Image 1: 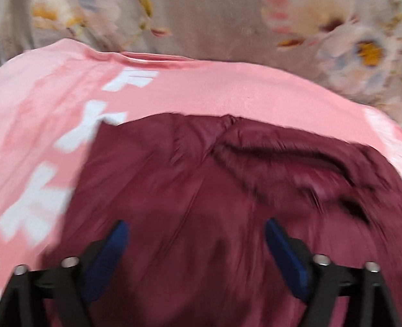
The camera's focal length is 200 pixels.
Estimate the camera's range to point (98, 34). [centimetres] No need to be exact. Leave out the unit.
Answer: 35
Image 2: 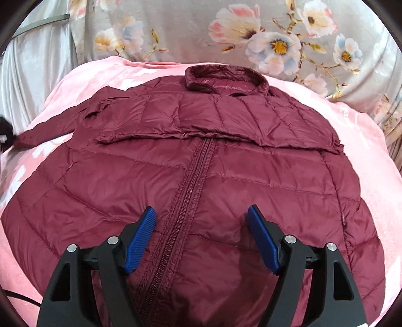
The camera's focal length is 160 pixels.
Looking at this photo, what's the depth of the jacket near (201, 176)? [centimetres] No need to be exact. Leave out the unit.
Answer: 15
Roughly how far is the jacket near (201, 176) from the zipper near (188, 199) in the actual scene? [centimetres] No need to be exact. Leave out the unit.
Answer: 3
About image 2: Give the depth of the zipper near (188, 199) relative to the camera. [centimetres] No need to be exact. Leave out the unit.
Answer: 13
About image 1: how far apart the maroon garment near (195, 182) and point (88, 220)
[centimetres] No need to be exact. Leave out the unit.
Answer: 11
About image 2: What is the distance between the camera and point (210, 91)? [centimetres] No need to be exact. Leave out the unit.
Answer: 34
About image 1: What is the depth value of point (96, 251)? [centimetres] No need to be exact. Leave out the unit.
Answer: 7
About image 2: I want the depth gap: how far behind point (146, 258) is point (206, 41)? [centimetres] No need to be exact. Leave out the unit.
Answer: 35
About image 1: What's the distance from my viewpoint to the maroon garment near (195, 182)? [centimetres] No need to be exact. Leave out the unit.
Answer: 20
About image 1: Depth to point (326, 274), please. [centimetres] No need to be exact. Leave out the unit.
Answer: 6
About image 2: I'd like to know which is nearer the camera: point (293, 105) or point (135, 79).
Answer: point (293, 105)
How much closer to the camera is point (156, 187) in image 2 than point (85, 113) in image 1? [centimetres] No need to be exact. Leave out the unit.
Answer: 15
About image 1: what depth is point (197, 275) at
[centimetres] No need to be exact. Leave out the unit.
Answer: 14
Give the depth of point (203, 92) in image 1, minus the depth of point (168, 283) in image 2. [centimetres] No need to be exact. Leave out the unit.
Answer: 24
